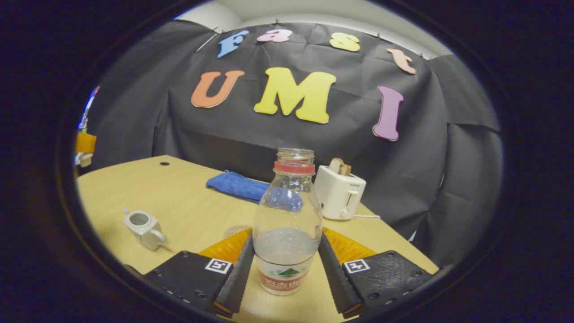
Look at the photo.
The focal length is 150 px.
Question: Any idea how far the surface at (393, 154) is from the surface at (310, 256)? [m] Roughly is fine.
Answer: 0.65m.

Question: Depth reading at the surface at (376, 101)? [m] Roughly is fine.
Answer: 0.51m.

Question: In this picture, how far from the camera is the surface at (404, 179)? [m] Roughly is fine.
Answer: 0.53m.

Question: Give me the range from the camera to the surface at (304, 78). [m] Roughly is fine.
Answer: 0.57m.

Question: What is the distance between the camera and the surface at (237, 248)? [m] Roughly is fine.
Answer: 0.10m.

